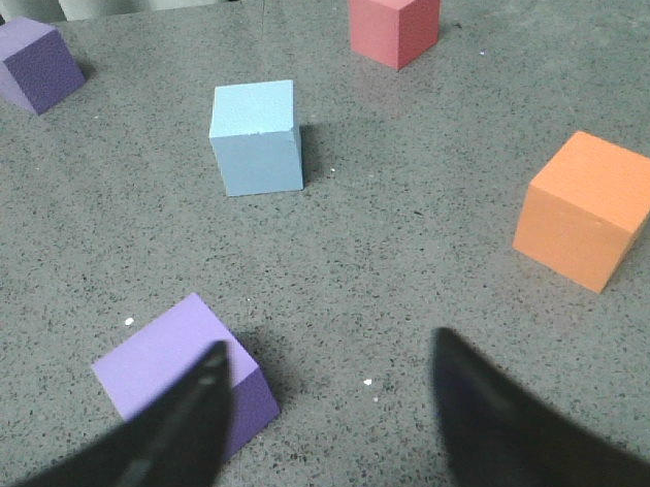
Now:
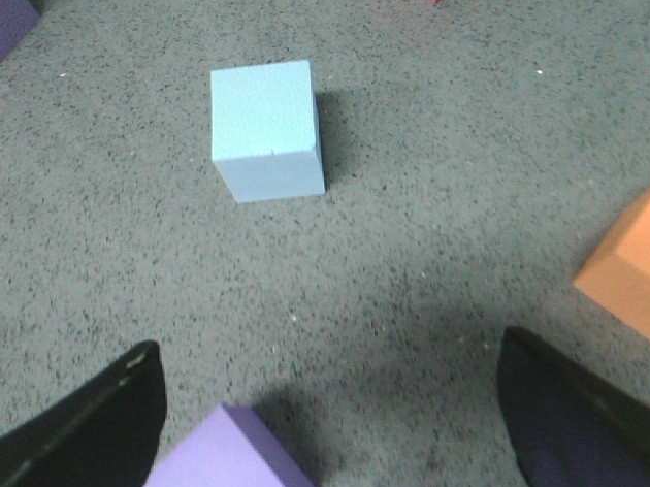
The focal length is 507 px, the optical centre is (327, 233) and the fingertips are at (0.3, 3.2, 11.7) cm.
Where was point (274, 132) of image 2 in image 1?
[260, 120]
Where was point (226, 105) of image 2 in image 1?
[224, 105]
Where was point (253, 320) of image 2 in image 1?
[232, 278]
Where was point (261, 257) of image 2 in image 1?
[244, 233]
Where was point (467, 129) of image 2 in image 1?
[422, 146]
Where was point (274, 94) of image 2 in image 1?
[263, 98]
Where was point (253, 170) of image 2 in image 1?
[242, 153]
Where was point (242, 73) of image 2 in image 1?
[239, 87]
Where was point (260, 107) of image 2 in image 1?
[251, 106]
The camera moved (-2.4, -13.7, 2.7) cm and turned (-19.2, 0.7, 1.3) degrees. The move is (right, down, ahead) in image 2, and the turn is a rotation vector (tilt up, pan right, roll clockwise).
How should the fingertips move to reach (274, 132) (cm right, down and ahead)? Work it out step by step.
Match in image 1: (260, 120)
Lens distortion: small
Without the rotation = (260, 120) rotated by (19.2, -0.7, -1.3) degrees = (238, -79)
Parallax in y = -79 - 132 = -211 px
Pixels from centre = -79 - 233 = -312 px
Depth = (focal length × move down - pixels from centre × move ahead) / parallax = (507 × (-13.7) - (-312) × 2.7) / (-211) = (-6945.9 - (-842.4)) / (-211) = -6103.5 / (-211) = 28.9 cm
Right of the camera = (x - centre x) × depth / focal length = (274 - 327) × 28.9 / 507 = -3.0 cm
Down from the camera = (y - centre y) × depth / focal length = (132 - 233) × 28.9 / 507 = -5.8 cm
Offset = (right, down, depth) - fingertips = (-3.0, -5.8, 28.9) - (0.3, 3.2, 11.7) = (-3.3, -9.0, 17.2) cm
Between the fingers? no
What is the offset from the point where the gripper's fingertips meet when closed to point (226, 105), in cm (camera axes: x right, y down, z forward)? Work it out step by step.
Match in image 1: (224, 105)
Lens distortion: small
Without the rotation = (224, 105) rotated by (19.2, -0.7, -1.3) degrees = (195, -99)
Parallax in y = -99 - 105 = -204 px
Pixels from centre = -99 - 233 = -332 px
Depth = (focal length × move down - pixels from centre × move ahead) / parallax = (507 × (-13.7) - (-332) × 2.7) / (-204) = (-6945.9 - (-896.4)) / (-204) = -6049.5 / (-204) = 29.7 cm
Right of the camera = (x - centre x) × depth / focal length = (226 - 327) × 29.7 / 507 = -5.9 cm
Down from the camera = (y - centre y) × depth / focal length = (105 - 233) × 29.7 / 507 = -7.5 cm
Offset = (right, down, depth) - fingertips = (-5.9, -7.5, 29.7) - (0.3, 3.2, 11.7) = (-6.2, -10.7, 18.0) cm
Between the fingers? no
